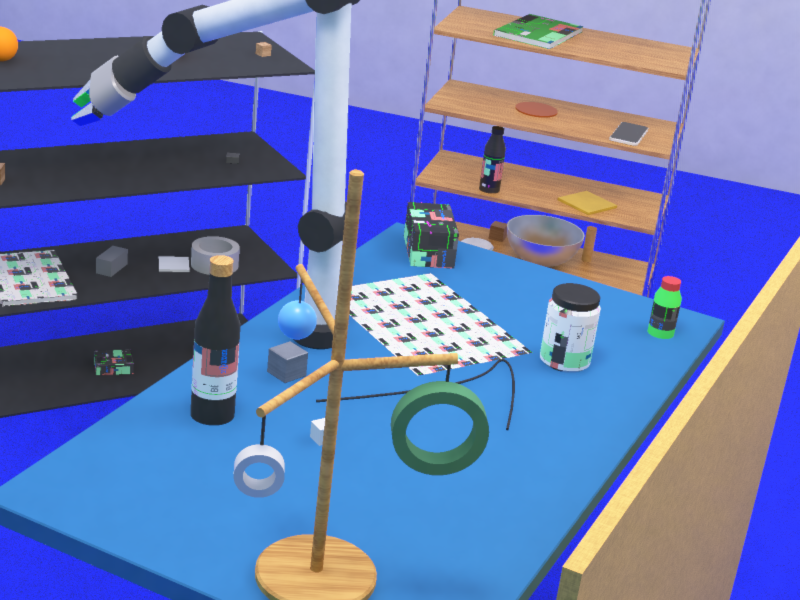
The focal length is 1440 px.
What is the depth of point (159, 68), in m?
2.180
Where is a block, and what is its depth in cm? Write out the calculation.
Position in the image: (287, 362)
Endpoints: (268, 362), (306, 362)
Size in pixels = 306 - 268 = 38 px
Actual size ≈ 5.4 cm
Depth = focal length × actual size / size in pixels = 1440 × 5.4 / 38 = 204.6 cm
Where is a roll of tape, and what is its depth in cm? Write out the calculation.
Position in the image: (447, 458)
Endpoints: (391, 428), (488, 428)
Size in pixels = 488 - 391 = 97 px
Actual size ≈ 10.5 cm
Depth = focal length × actual size / size in pixels = 1440 × 10.5 / 97 = 155.9 cm
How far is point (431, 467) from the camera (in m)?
1.577
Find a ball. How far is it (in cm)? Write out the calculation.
Position in the image: (297, 320)
Endpoints: (278, 320), (316, 320)
Size in pixels = 316 - 278 = 38 px
Actual size ≈ 4.2 cm
Depth = focal length × actual size / size in pixels = 1440 × 4.2 / 38 = 159.2 cm
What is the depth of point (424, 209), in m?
2.530
